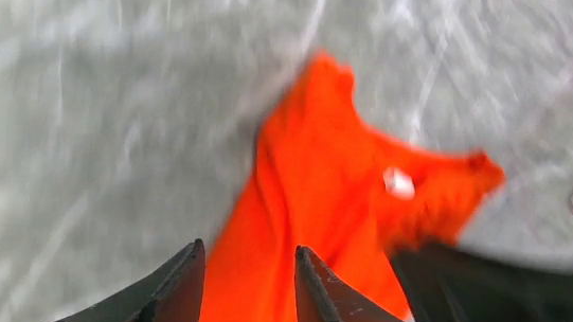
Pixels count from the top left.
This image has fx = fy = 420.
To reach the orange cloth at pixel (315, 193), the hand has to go right.
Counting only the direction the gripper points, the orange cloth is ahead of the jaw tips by nine centimetres.
